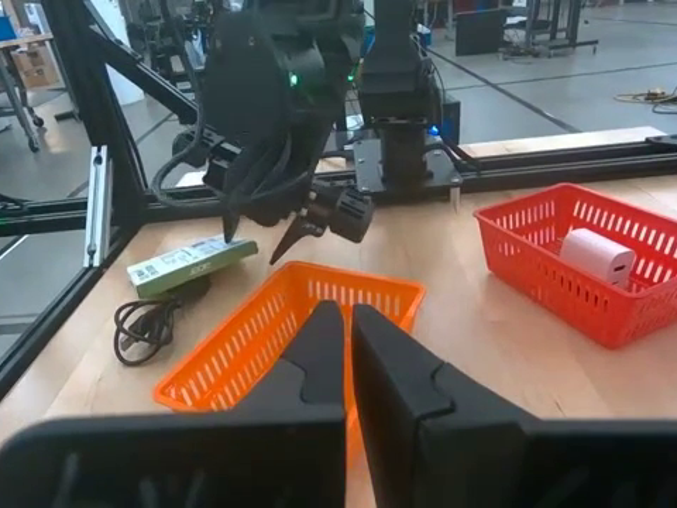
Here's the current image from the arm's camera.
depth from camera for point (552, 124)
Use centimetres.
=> That's 322.2 cm.
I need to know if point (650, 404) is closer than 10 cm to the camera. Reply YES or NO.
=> NO
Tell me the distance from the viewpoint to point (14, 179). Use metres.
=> Around 3.094 m.
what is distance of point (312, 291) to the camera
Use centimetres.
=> It's roughly 35.6 cm from the lens.
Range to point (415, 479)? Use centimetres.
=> Close to 6.6 cm.
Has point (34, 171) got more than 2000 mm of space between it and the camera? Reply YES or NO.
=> YES
